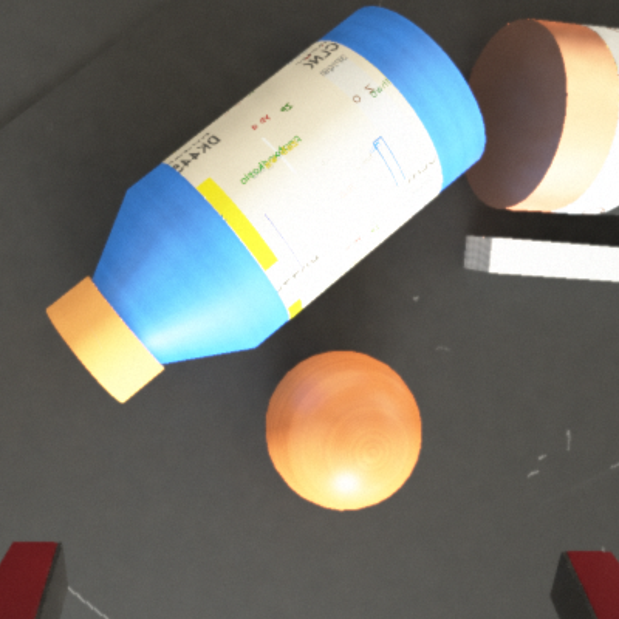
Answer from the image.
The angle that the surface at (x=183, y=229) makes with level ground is 28 deg.
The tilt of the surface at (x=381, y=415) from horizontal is 25 deg.
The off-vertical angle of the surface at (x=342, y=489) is 54 deg.
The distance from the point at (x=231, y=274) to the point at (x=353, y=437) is 5.5 centimeters.
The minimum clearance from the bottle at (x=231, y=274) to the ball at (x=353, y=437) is 1.6 centimeters.
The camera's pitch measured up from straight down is 20 deg.
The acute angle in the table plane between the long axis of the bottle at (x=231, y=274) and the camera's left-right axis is 37 deg.
